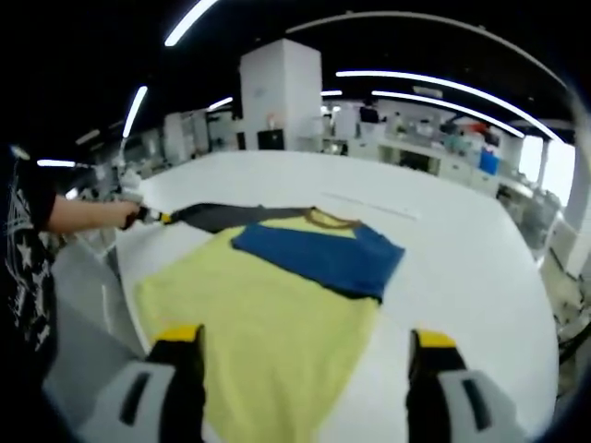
distance from camera to the spot at 146,254, in m? Answer: 0.35 meters
distance from camera to the spot at 156,149, in m? Answer: 3.77 meters
distance from camera to the spot at 201,135, in m? Answer: 4.78 meters
